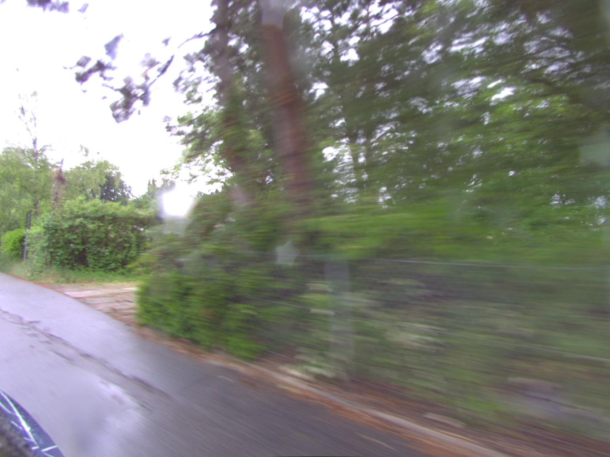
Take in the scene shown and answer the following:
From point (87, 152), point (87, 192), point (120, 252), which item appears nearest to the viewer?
point (120, 252)

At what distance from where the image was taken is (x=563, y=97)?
2.77 meters

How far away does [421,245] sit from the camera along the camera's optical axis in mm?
3377

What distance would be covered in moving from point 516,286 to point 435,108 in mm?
1922

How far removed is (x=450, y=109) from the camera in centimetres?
225

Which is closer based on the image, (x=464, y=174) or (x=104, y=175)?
(x=464, y=174)

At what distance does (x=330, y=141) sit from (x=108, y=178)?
2181 centimetres

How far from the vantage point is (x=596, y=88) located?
2.11m

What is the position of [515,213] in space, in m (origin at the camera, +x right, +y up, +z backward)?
(1.41, 0.10, -2.50)

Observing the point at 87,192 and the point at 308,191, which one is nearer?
the point at 308,191

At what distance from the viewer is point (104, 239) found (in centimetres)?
1468

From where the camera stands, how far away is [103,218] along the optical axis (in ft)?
48.3

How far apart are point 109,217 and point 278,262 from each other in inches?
486

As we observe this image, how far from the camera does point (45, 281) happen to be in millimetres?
12772

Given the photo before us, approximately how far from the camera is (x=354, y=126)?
2.55 meters

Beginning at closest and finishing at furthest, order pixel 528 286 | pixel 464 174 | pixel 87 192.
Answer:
pixel 464 174 < pixel 528 286 < pixel 87 192

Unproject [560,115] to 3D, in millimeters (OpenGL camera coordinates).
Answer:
(1928, 823, -2788)

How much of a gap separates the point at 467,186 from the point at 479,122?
522mm

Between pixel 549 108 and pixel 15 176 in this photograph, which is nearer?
pixel 549 108

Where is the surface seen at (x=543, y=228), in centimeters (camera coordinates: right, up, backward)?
(147, 0, -227)

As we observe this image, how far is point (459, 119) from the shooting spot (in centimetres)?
244

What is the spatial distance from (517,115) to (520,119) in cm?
8

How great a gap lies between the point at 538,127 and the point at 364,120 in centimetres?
138
